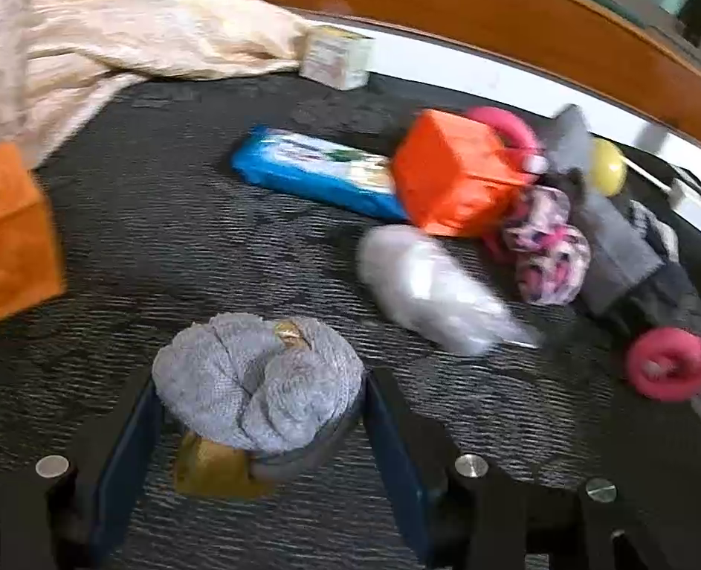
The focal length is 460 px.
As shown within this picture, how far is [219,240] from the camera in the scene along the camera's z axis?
22.1 cm

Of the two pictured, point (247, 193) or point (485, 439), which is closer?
point (485, 439)

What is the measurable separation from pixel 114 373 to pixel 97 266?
0.194 ft

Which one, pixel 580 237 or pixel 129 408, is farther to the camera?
pixel 580 237

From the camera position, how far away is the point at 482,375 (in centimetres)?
20.9

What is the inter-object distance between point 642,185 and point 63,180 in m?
0.586

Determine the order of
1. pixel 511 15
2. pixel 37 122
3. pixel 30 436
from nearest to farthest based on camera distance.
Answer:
pixel 30 436, pixel 37 122, pixel 511 15

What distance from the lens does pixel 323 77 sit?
0.389 meters

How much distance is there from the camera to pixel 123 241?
20.2cm

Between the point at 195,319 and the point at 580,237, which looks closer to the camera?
the point at 195,319

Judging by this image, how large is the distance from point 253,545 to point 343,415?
7.0cm

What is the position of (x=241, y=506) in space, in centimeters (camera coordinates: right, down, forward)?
(-3.4, 7.6, 14.0)

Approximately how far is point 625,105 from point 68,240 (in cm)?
68.8

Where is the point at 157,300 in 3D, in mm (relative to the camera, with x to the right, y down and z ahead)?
(-83, 7, 186)

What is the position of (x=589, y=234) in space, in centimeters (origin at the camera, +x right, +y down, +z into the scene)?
(14.9, -2.8, 25.4)

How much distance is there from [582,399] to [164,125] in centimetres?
30.6

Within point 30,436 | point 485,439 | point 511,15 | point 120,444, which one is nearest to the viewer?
point 120,444

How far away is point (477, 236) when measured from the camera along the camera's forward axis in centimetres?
27.7

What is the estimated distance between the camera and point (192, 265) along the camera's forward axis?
0.205 metres

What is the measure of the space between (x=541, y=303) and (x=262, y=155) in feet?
0.577

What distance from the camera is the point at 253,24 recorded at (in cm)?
35.8

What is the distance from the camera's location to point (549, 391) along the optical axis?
8.38 inches

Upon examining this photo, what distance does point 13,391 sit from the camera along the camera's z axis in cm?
13.6
